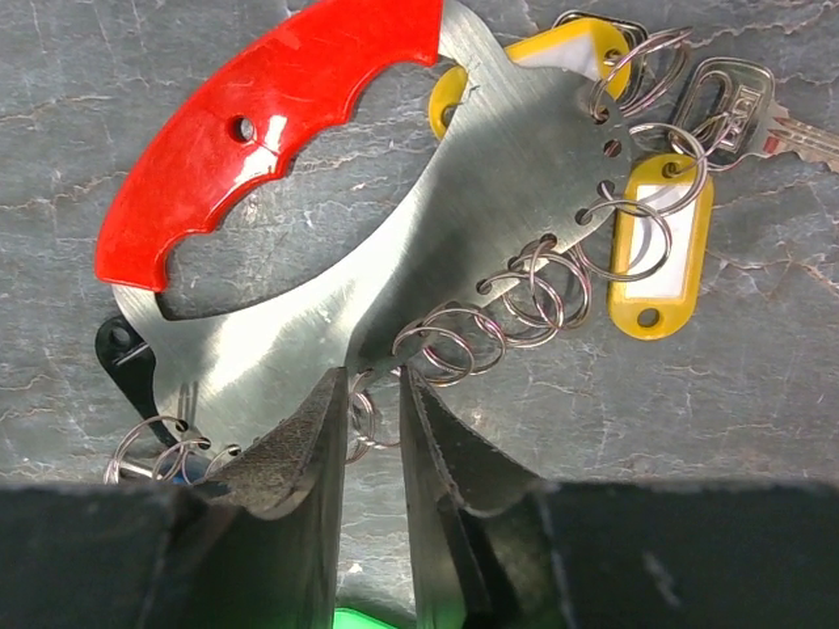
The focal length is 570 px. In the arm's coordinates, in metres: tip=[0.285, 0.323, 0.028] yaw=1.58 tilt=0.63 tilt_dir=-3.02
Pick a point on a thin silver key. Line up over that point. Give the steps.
Thin silver key: pixel (747, 127)
Spot straight below the gripper: (377, 364)
Error right in the image: about 0.092 m
Error up in the image: about 0.064 m
Image right, in the arm's axes = (cos(yaw), sin(yaw)) = (cos(1.58), sin(1.58)) = (-0.009, 1.000)
Image up, in the arm's axes = (-sin(yaw), cos(yaw)) = (-1.000, -0.009)
Move = error right * image right + error up * image up = 0.092 * (-0.009, 1.000) + 0.064 * (-1.000, -0.009) = (-0.065, 0.091) m
New position = tip + move = (0.285, 0.323) + (-0.065, 0.091) = (0.220, 0.414) m
Distance to move = sqrt((-0.065)^2 + 0.091^2) = 0.112 m
Lined up to begin with (within 0.02 m)? 0.112 >= 0.02, so no
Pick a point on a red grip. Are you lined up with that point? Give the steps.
Red grip: pixel (287, 88)
Spot straight below the gripper: (377, 364)
Error right in the image: about -0.020 m
Error up in the image: about 0.074 m
Image right, in the arm's axes = (cos(yaw), sin(yaw)) = (cos(1.58), sin(1.58)) = (-0.009, 1.000)
Image up, in the arm's axes = (-sin(yaw), cos(yaw)) = (-1.000, -0.009)
Move = error right * image right + error up * image up = -0.020 * (-0.009, 1.000) + 0.074 * (-1.000, -0.009) = (-0.074, -0.021) m
New position = tip + move = (0.285, 0.323) + (-0.074, -0.021) = (0.211, 0.302) m
Distance to move = sqrt((-0.074)^2 + (-0.021)^2) = 0.077 m
Lined up (within 0.02 m)? 0.077 >= 0.02, so no
